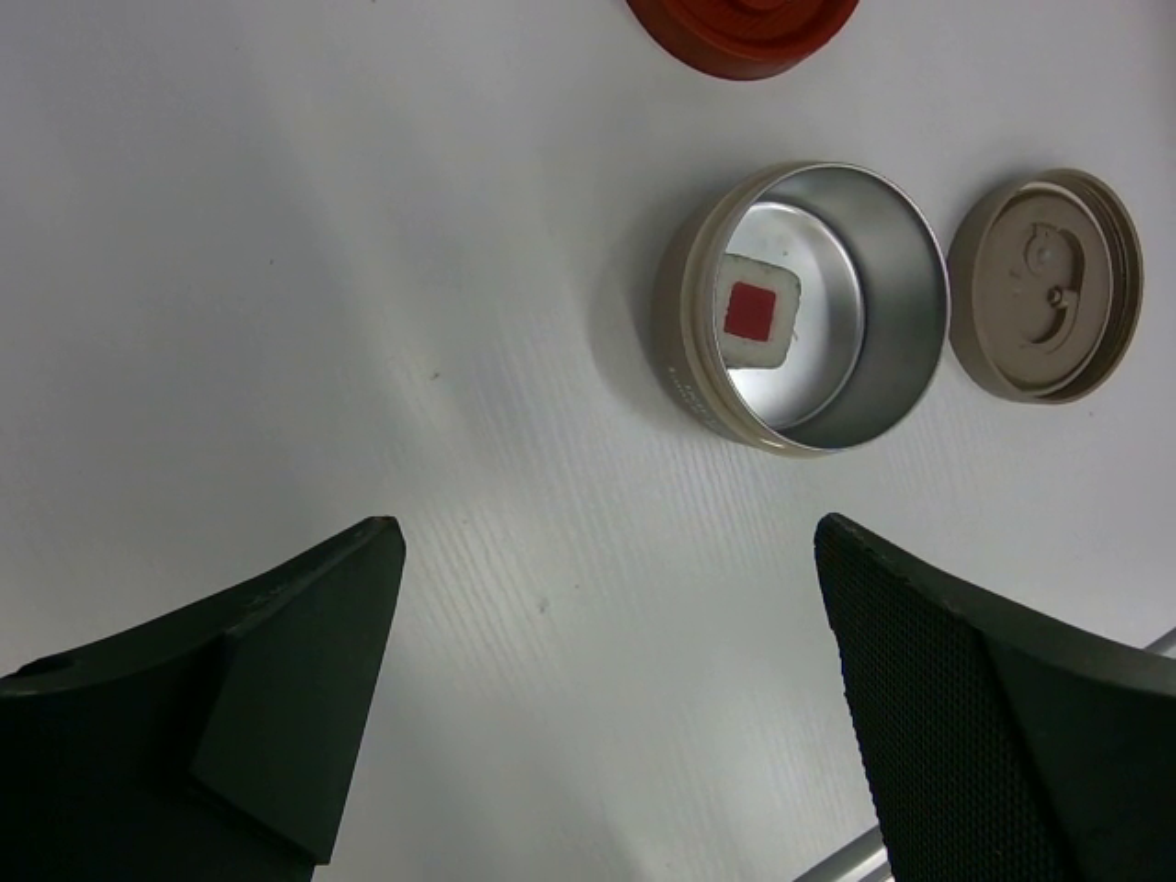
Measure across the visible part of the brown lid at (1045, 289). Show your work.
Real size ~ 11.5 cm
Endpoints: (1045, 173), (1045, 401)
Size in the image = 401 - 173 = 228 px
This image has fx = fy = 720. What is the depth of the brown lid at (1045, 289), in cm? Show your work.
Distance from the camera = focal length * real size / size in the image = 720 * 11.5 / 228 = 36.3 cm
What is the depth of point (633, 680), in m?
0.32
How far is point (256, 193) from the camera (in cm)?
24.9
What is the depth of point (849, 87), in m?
0.32
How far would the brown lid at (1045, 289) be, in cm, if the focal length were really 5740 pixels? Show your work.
Distance from the camera = focal length * real size / size in the image = 5740 * 11.5 / 228 = 289.5 cm
